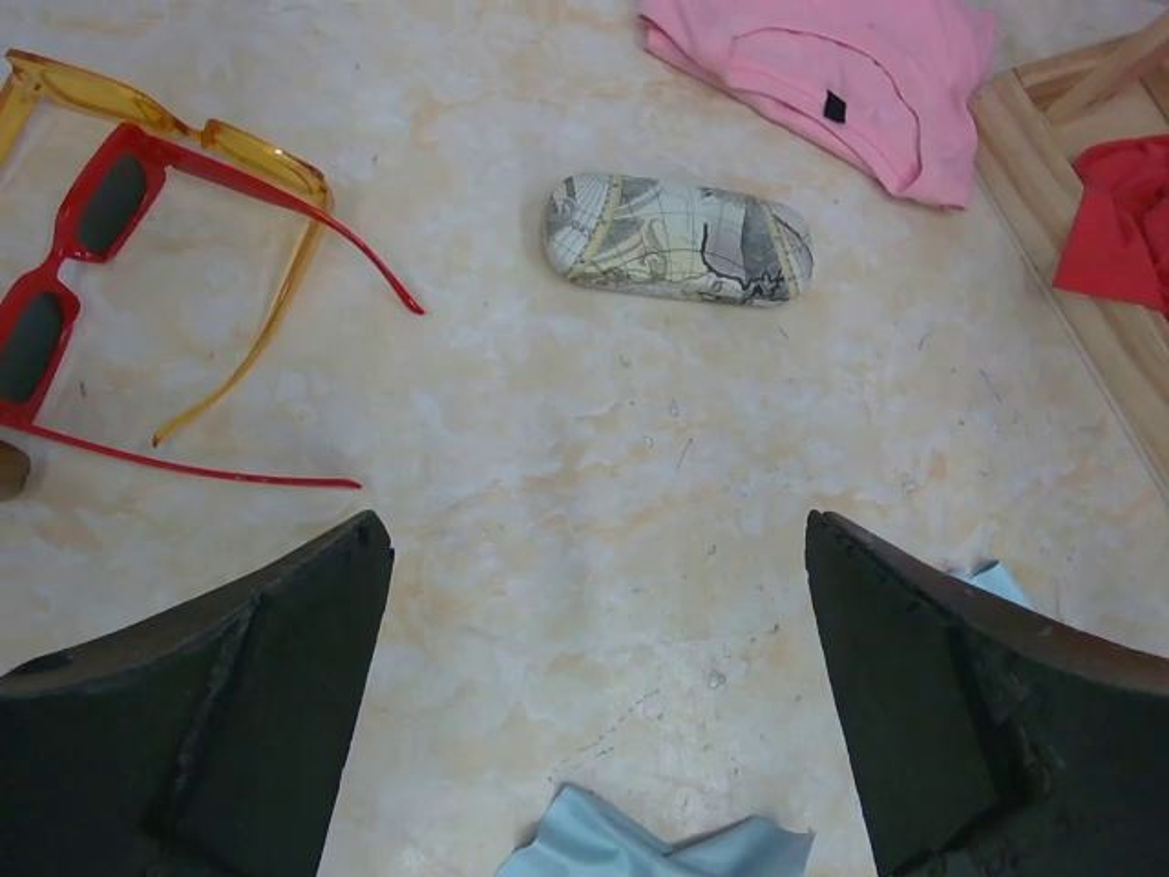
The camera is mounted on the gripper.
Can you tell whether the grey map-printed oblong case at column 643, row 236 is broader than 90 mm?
no
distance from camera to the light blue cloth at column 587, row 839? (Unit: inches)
Around 12.9 in.
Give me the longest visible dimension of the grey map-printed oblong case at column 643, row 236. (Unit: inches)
About 6.2 in.
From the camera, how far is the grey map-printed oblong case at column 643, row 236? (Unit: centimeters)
Roughly 38.2 cm from the viewpoint.
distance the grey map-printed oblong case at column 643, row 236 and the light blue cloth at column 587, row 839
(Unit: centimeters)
I'd say 30.0 cm.
